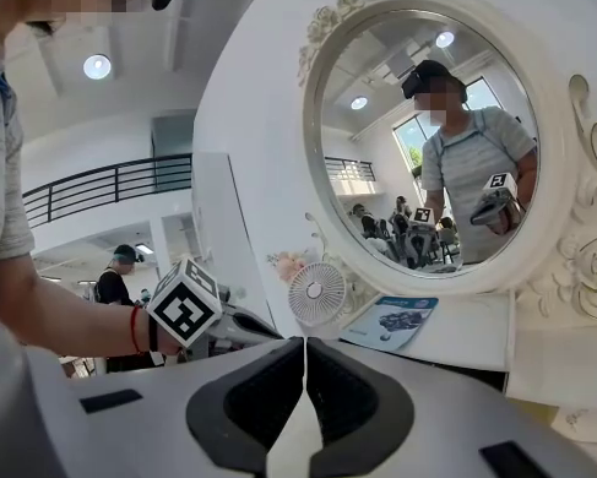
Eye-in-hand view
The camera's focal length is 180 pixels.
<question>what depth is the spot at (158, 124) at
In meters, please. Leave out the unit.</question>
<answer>3.303</answer>
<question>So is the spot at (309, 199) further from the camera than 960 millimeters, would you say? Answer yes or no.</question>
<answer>no</answer>
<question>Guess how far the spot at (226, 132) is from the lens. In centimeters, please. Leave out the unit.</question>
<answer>126.8</answer>
